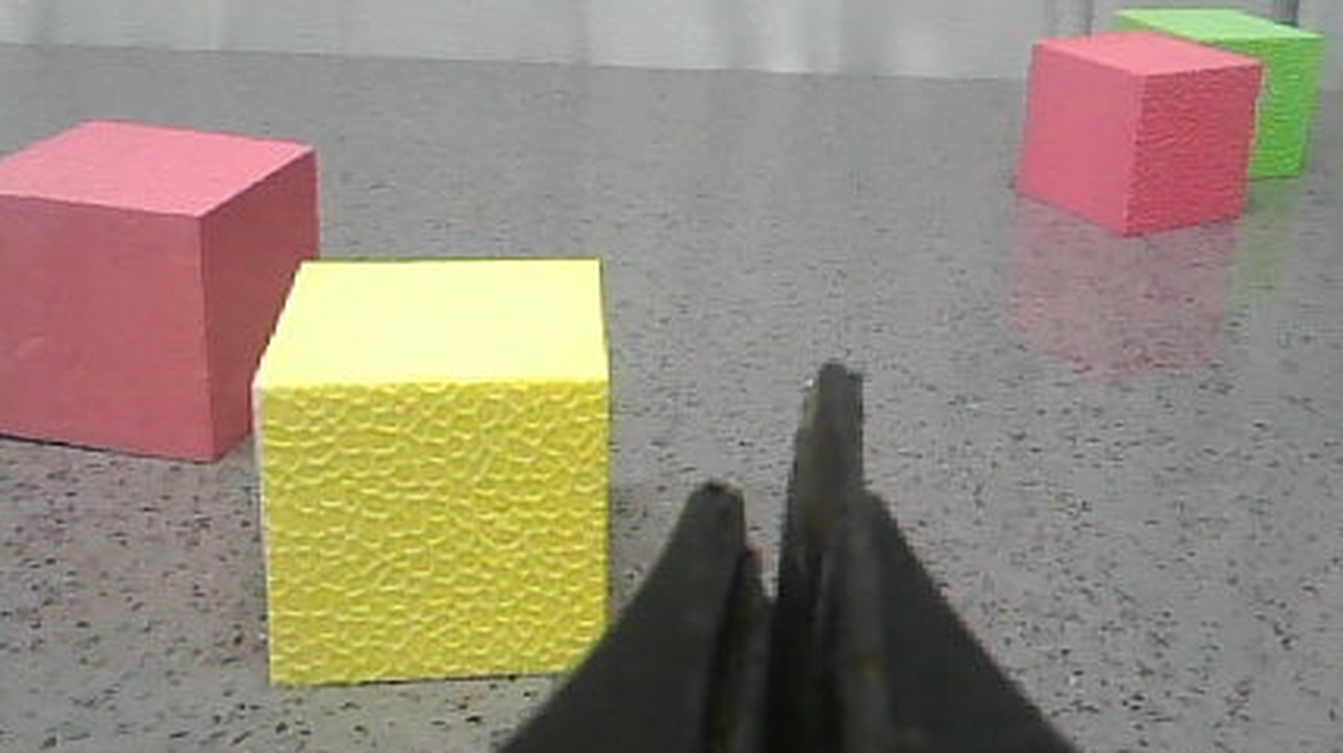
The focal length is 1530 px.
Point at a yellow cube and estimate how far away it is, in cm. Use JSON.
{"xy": [431, 396], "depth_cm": 26.5}
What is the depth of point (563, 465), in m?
0.273
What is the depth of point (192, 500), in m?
0.343
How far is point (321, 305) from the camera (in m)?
0.294
